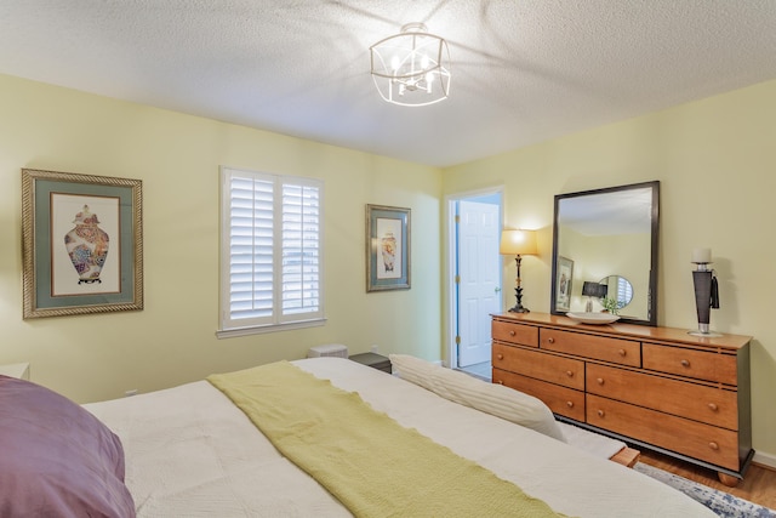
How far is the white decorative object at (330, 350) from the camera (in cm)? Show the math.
Opposite edges: (308, 350), (348, 351)
True size ~ 38.1 cm
Size in pixels = sqrt((348 - 308)**2 + (351 - 350)**2) = 40 px
Focal length ~ 380 px
Depth = focal length * true size / size in pixels = 380 * 38.1 / 40 = 361.9 cm
